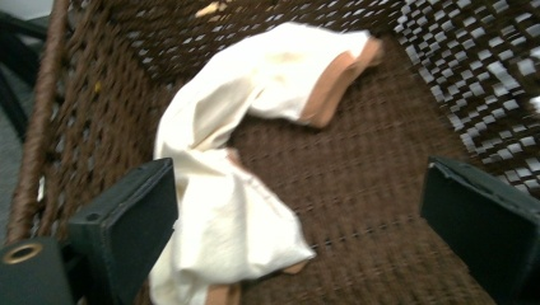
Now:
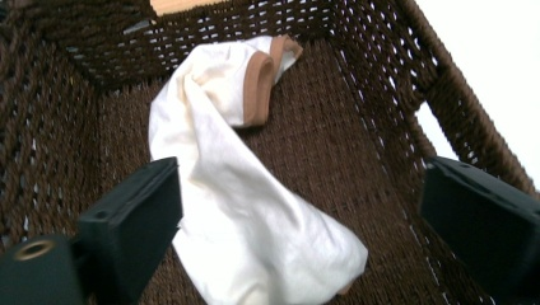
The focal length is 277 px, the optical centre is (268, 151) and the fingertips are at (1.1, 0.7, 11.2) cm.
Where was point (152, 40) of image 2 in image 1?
[216, 27]
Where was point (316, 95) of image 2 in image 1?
[389, 92]
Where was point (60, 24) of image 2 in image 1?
[128, 4]
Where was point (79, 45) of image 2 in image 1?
[142, 29]
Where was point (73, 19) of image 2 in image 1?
out of view
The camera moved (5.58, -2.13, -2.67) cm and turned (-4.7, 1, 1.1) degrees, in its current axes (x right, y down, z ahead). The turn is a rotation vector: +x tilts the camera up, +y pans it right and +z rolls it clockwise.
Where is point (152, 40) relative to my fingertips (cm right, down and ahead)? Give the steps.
In image 1: (216, 27)
Lens distortion: small
With the camera's turn undone = (216, 27) rotated by (4.7, -1, -1.1) degrees = (206, -1)
Parallax in x = 206 - 152 = 54 px
Pixels from centre = 206 - 268 = -62 px
Depth = (focal length * move right - pixels from centre * move ahead) / parallax = (277 * 5.58 - (-62) * (-2.67)) / 54 = (1545.66 - 165.54) / 54 = 1380.12 / 54 = 25.6 cm
Right of the camera ~ -10.9 cm
Down from the camera ~ -10.5 cm
From the fingertips = (right, down, depth) - fingertips = (-10.9, -10.5, 25.6) - (1.1, 0.7, 11.2) = (-12.0, -11.2, 14.4) cm
Between the fingers? no
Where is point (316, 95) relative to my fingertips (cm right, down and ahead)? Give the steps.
In image 1: (389, 92)
Lens distortion: small
With the camera's turn undone = (389, 92) rotated by (4.7, -1, -1.1) degrees = (384, 66)
Parallax in x = 384 - 316 = 68 px
Pixels from centre = 384 - 268 = 116 px
Depth = (focal length * move right - pixels from centre * move ahead) / parallax = (277 * 5.58 - 116 * (-2.67)) / 68 = (1545.66 - (-309.72)) / 68 = 1855.38 / 68 = 27.3 cm
Right of the camera = (x - centre x) * depth / focal length = (316 - 268) * 27.3 / 277 = 4.7 cm
Down from the camera = (y - centre y) * depth / focal length = (95 - 151) * 27.3 / 277 = -5.5 cm
From the fingertips = (right, down, depth) - fingertips = (4.7, -5.5, 27.3) - (1.1, 0.7, 11.2) = (3.6, -6.2, 16.1) cm
Between the fingers? no
